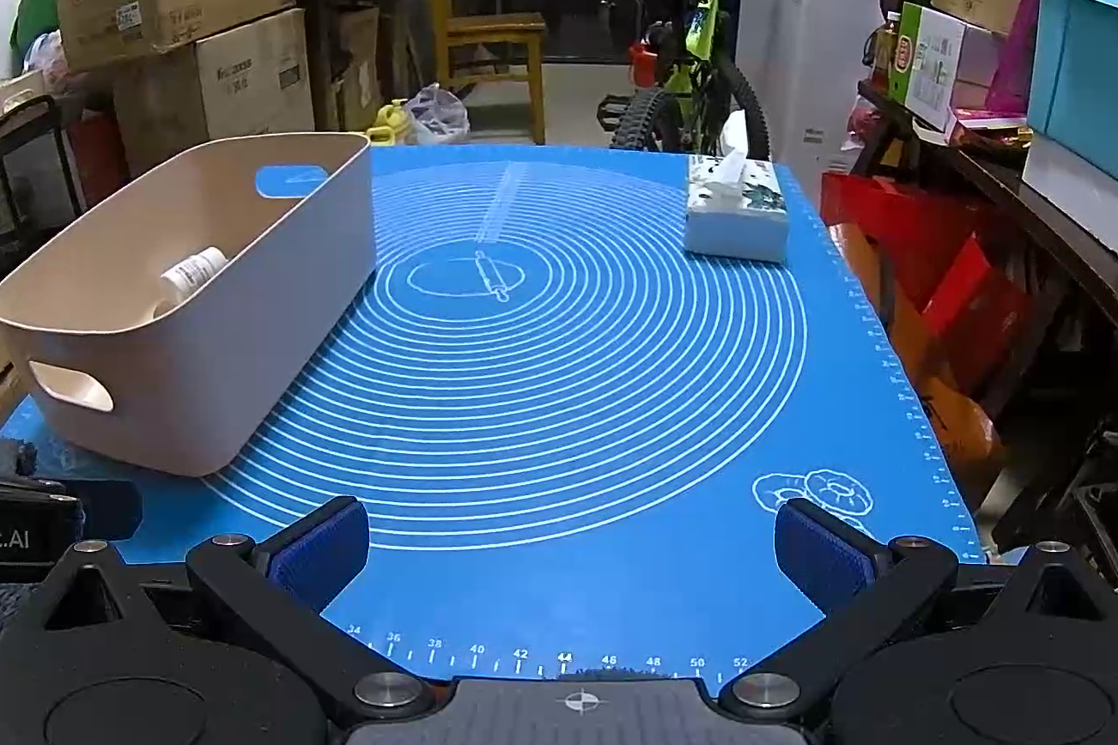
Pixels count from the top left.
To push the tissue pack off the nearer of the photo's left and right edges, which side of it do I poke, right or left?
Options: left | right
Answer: left
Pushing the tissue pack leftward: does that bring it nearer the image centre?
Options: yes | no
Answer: yes
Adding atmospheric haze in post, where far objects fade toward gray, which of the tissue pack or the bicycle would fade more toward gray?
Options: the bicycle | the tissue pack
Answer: the bicycle
